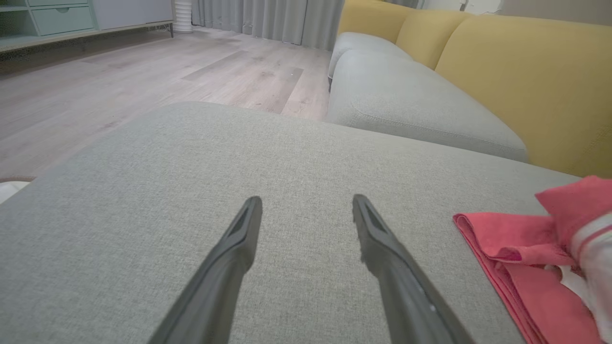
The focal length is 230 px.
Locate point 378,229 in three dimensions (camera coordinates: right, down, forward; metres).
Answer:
(0.025, 0.016, 0.081)

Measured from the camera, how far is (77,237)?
0.188m

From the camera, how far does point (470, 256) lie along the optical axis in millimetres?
224

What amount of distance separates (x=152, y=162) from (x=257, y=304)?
8.37 inches

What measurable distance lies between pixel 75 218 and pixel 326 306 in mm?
233

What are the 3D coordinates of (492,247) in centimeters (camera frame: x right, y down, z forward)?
(17.6, 6.2, 21.5)

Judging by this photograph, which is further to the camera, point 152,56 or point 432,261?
point 152,56

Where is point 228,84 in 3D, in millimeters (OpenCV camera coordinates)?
(-534, -681, 1608)

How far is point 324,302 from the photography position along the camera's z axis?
176mm

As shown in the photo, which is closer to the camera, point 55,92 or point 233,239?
point 233,239

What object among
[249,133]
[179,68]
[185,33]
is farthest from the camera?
[185,33]

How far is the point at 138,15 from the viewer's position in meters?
1.990

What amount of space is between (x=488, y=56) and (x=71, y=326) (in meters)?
1.421

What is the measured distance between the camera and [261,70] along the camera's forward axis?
6.591ft

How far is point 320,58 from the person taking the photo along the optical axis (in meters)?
2.886

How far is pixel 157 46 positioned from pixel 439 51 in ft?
7.820

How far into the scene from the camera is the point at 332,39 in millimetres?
3333

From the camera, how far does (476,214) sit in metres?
0.229

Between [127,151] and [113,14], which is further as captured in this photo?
[113,14]

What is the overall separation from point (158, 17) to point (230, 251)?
309.5cm

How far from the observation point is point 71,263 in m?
0.172

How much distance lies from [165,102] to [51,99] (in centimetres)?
53.3

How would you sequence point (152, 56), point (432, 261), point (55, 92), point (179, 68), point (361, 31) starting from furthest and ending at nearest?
1. point (361, 31)
2. point (152, 56)
3. point (179, 68)
4. point (55, 92)
5. point (432, 261)
